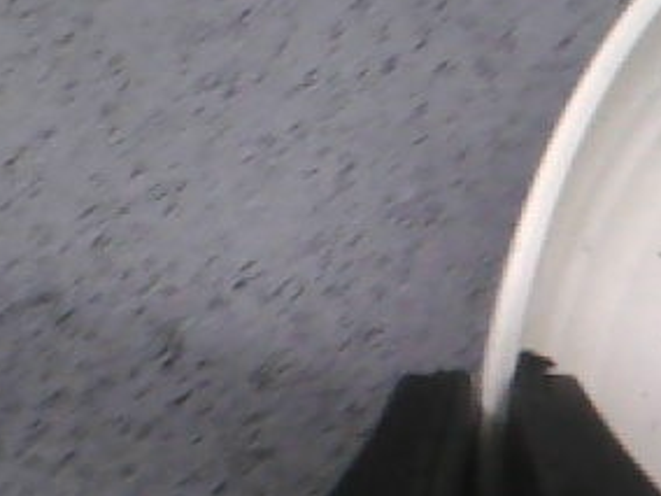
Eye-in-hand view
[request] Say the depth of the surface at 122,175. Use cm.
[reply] 26.2
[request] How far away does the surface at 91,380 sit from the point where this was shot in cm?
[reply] 24.5
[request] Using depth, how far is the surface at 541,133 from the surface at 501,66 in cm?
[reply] 2.1
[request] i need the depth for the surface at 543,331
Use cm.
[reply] 15.7
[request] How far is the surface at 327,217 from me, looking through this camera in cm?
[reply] 26.2
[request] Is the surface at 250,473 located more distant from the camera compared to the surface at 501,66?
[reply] Nope.
